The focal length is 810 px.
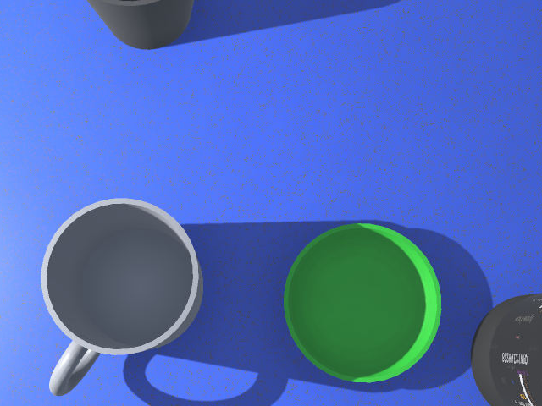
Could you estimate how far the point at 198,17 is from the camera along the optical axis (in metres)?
0.581

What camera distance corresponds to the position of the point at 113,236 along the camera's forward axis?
0.549 m

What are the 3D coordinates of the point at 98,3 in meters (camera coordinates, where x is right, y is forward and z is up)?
(-0.101, 0.475, 0.117)

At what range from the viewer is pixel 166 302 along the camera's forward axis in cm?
54.4

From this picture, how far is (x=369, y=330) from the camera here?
1.802 feet

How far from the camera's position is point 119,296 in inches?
21.38

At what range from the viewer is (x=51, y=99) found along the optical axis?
1.856ft

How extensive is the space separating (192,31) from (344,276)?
0.204 metres

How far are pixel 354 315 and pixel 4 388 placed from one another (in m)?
0.238

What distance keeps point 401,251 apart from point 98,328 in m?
0.209

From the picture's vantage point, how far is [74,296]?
51.2cm

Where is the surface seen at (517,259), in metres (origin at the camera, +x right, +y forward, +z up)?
(0.171, 0.567, -0.039)

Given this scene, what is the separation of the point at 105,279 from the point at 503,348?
0.259 meters

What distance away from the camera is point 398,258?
1.801ft

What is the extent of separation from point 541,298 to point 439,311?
6.8 centimetres

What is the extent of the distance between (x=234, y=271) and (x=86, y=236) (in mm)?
109

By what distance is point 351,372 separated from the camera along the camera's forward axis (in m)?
0.527

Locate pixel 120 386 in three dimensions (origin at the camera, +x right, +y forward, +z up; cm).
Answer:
(-10.0, 53.8, -12.3)
